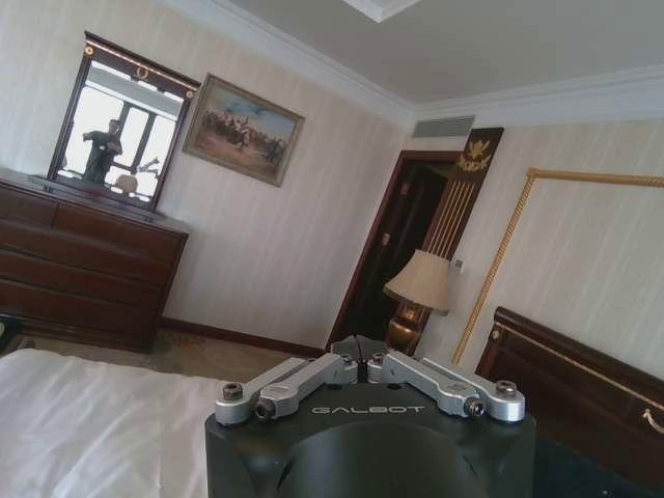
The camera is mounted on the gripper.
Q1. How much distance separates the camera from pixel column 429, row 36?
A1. roughly 2355 mm

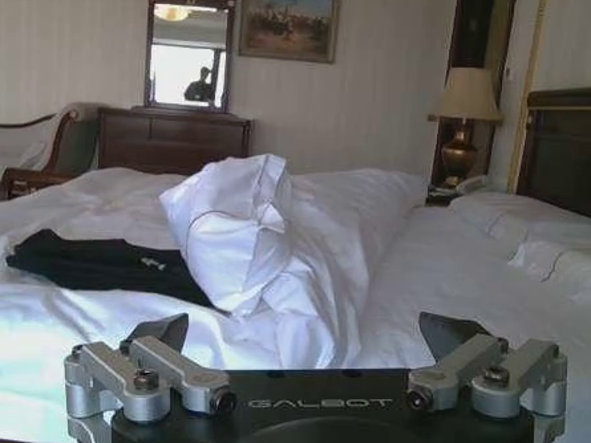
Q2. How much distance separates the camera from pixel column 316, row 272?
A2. roughly 986 mm

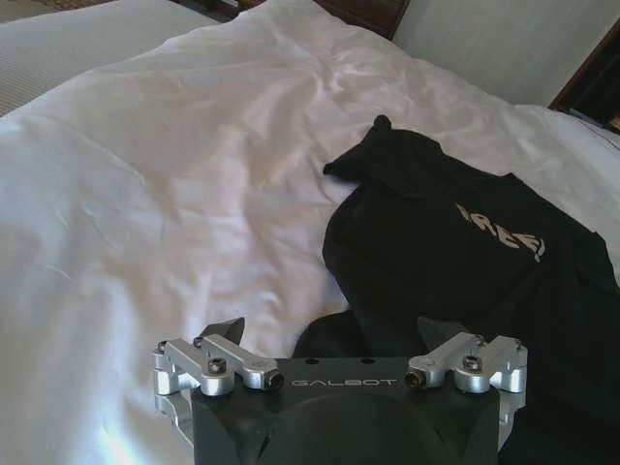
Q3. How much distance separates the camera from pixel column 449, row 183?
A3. roughly 631 mm

